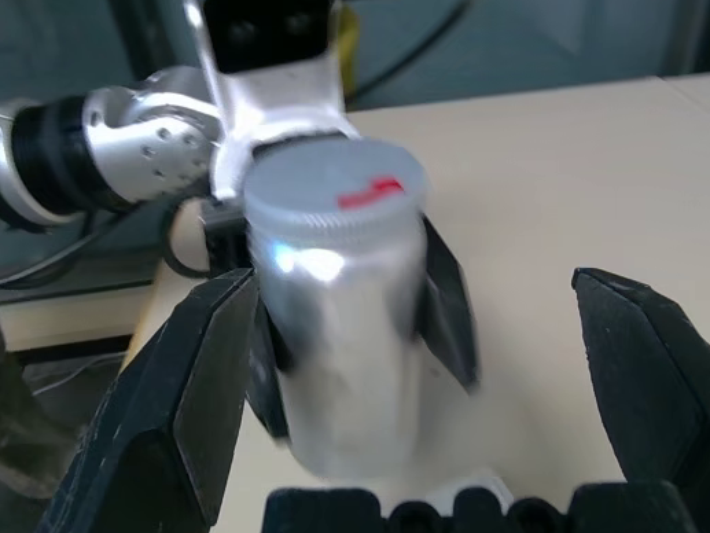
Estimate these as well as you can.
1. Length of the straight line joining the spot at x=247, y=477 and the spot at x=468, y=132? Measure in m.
I get 0.471 meters.
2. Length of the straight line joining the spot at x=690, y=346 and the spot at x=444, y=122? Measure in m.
I get 0.601 meters.
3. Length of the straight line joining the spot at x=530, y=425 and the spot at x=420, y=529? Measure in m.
I get 0.234 meters.
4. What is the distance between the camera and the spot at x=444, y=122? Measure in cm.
Somewhere near 65.5 centimeters.
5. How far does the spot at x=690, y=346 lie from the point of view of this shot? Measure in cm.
Roughly 8.7 centimeters.
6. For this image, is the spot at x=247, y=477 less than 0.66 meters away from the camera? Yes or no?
Yes
